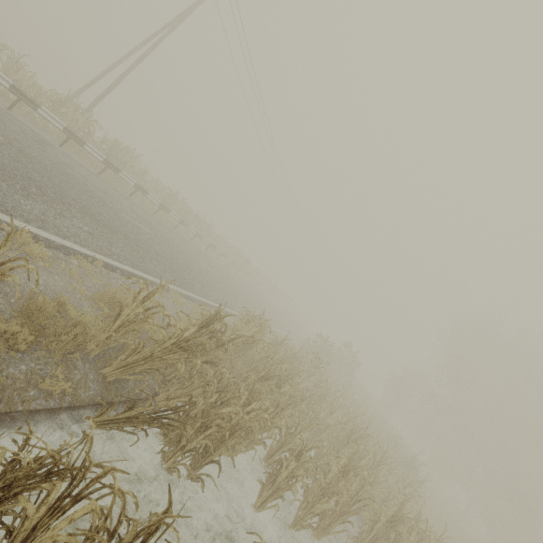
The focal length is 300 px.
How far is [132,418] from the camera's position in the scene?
4094 millimetres

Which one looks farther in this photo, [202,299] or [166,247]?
[166,247]

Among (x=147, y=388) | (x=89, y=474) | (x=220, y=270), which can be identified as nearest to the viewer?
(x=89, y=474)

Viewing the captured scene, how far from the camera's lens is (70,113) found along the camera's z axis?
45.7 feet

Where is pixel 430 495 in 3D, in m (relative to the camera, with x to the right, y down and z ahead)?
(11.70, 16.53, 23.03)

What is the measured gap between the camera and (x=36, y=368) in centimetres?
384

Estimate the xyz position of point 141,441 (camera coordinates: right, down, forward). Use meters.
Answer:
(-2.18, 2.84, 5.05)

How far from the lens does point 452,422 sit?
2785cm

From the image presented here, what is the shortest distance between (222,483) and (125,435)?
2.27 m

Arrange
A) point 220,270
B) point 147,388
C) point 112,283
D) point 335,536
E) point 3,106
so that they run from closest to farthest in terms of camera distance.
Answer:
point 147,388, point 112,283, point 335,536, point 3,106, point 220,270

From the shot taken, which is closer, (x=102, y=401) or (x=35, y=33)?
(x=102, y=401)

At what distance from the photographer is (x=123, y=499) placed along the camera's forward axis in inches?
94.4

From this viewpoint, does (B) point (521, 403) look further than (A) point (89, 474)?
Yes

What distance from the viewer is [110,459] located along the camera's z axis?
441cm

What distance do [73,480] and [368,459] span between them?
32.4ft

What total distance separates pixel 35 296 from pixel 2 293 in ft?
1.65

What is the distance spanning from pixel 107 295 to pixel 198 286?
676 centimetres
